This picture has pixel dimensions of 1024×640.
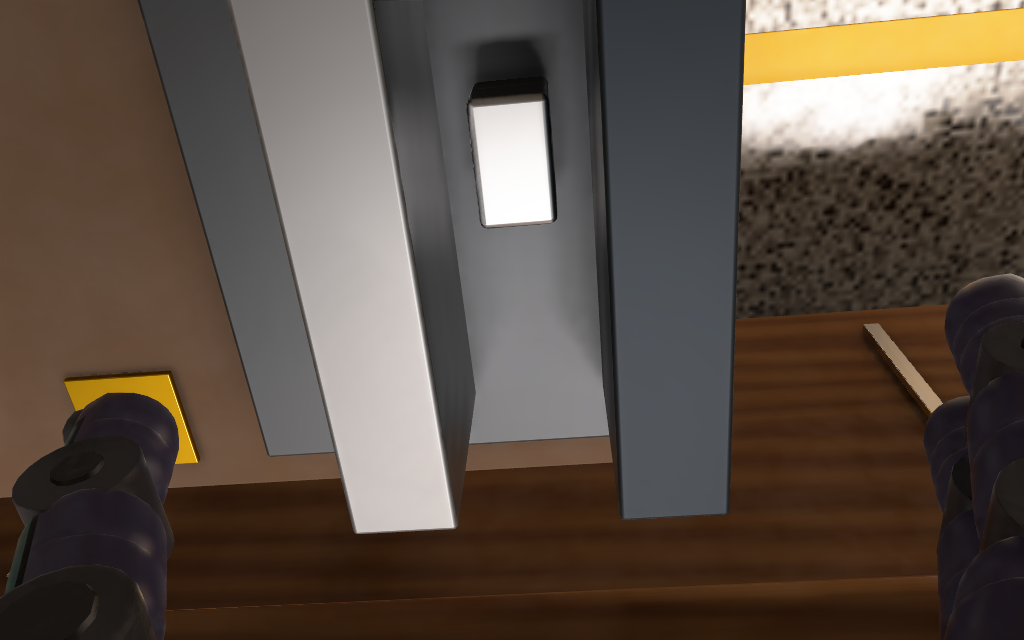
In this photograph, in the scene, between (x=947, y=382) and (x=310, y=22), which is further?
(x=947, y=382)

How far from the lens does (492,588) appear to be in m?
0.69

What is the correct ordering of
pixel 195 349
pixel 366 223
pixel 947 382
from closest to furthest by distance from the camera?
pixel 366 223, pixel 195 349, pixel 947 382

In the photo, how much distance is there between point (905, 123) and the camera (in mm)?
1172

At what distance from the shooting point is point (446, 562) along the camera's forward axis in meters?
0.72

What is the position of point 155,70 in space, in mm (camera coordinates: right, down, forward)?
(-161, -113, 365)

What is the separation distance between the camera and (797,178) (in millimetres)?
1214

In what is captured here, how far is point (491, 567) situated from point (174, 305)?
40.2 cm

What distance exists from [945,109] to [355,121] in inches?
46.08

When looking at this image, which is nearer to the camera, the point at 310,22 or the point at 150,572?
the point at 150,572

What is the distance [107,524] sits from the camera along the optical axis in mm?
74

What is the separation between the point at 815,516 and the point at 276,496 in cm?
52.8

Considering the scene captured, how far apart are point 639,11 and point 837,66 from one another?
104.7 centimetres

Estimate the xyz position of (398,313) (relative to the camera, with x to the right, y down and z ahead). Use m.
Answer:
(-0.037, -0.002, 0.260)

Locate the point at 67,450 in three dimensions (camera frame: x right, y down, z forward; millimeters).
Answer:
(-47, 14, 85)

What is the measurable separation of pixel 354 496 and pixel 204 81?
0.573 feet

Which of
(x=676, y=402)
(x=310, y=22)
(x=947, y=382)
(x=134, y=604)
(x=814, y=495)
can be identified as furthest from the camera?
(x=947, y=382)

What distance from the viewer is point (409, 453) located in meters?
0.28

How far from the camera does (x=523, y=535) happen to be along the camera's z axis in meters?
0.75

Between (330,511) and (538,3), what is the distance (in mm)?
617

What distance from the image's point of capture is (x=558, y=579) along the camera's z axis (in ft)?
2.27

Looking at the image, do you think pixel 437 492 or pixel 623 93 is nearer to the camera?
pixel 623 93

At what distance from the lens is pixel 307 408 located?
392 mm
